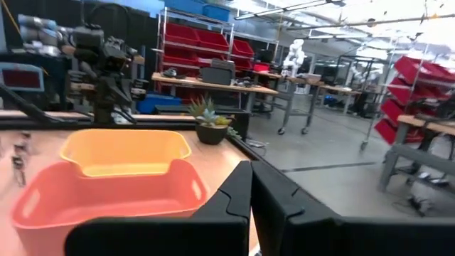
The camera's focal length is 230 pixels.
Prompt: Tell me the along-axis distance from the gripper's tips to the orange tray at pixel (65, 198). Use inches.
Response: 6.6 in

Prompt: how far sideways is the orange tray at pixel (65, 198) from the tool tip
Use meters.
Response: 0.238 m to the left

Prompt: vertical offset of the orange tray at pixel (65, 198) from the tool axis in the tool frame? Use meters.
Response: 0.146 m down

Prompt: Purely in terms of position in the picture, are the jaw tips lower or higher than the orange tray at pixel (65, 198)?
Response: higher

